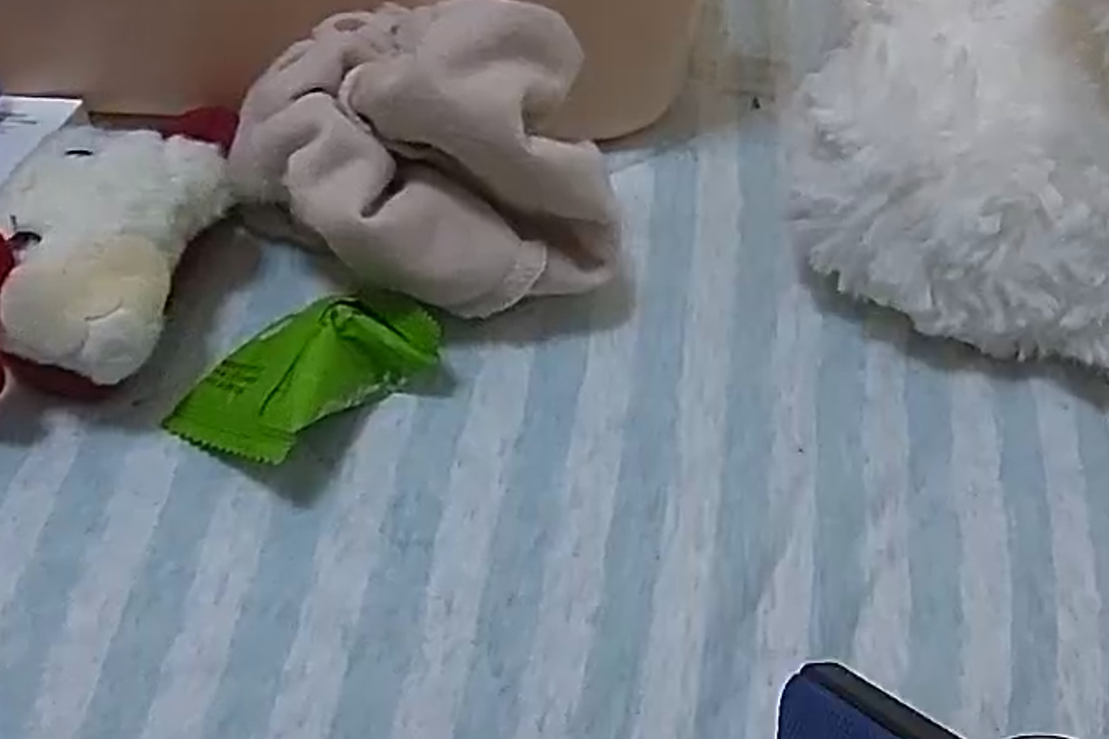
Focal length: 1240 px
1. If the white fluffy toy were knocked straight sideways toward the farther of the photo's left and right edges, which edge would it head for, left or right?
left
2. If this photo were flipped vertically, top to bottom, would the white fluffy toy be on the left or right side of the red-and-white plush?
right
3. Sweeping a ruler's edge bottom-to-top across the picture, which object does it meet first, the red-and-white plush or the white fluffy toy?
the red-and-white plush
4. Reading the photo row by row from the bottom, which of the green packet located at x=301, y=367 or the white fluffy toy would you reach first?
the green packet
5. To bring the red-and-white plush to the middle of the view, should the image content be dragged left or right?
right
